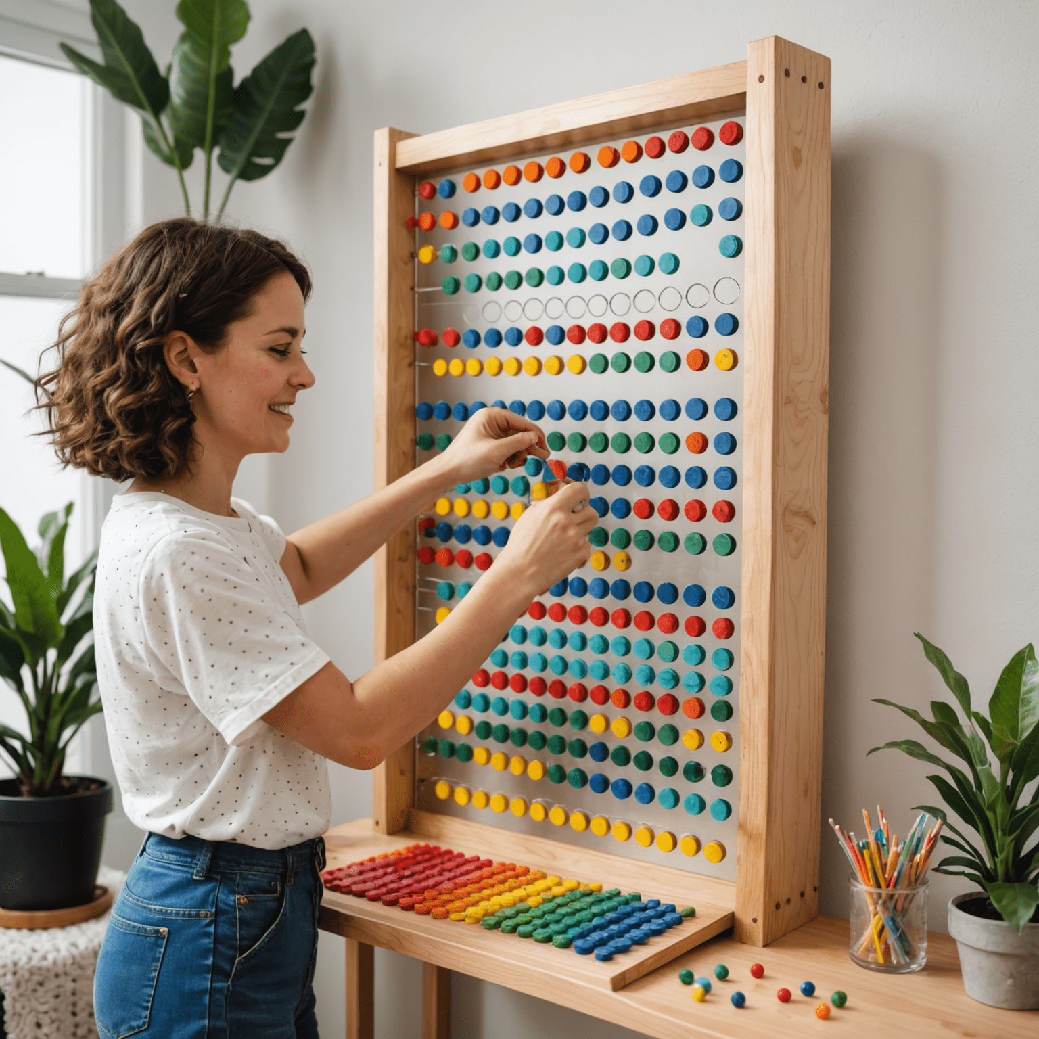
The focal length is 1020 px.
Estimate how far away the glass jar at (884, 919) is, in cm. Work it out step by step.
Edge pixels: (887, 889), (887, 972)
Actual size ≈ 10.1 cm
Apparent size = 972 - 889 = 83 px
Depth = focal length × actual size / apparent size = 1020 × 10.1 / 83 = 124.1 cm
